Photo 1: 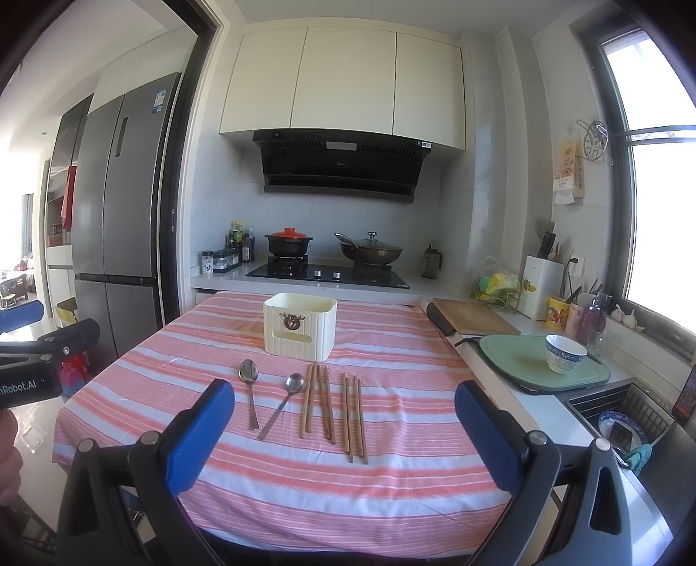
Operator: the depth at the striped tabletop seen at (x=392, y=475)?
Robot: It's roughly 12.3 inches from the lens.
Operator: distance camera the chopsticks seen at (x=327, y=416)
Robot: Estimated at 17.2 inches.
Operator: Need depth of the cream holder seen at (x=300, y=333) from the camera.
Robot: About 23.8 inches from the camera.
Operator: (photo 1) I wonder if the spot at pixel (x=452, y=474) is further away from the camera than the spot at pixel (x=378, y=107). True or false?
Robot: False.
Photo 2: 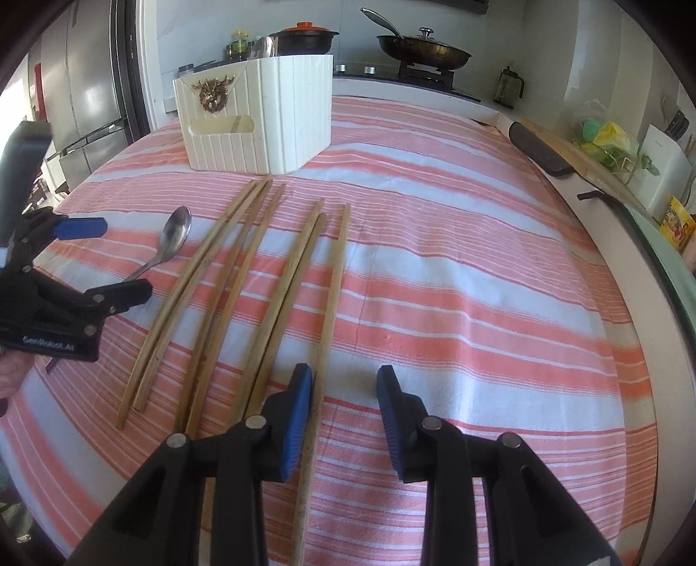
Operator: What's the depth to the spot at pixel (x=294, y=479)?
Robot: About 3.7 inches from the camera.
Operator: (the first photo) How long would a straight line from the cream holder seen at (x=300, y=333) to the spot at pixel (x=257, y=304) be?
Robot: About 17.5 inches apart.
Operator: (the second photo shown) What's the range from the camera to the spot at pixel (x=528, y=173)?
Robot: The spot at pixel (x=528, y=173) sits about 13.1 inches away.
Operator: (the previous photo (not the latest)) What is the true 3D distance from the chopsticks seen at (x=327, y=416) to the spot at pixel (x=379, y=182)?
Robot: approx 52.1 inches
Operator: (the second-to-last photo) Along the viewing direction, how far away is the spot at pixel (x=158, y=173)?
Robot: Close to 35.2 inches.
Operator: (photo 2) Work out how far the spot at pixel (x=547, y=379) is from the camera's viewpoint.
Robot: It's about 4.9 inches away.
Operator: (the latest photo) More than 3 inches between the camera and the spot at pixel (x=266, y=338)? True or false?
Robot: True.
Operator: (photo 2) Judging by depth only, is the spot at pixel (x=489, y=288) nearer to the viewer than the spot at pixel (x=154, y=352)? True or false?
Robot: False.
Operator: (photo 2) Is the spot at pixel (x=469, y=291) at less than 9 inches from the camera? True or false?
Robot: True.
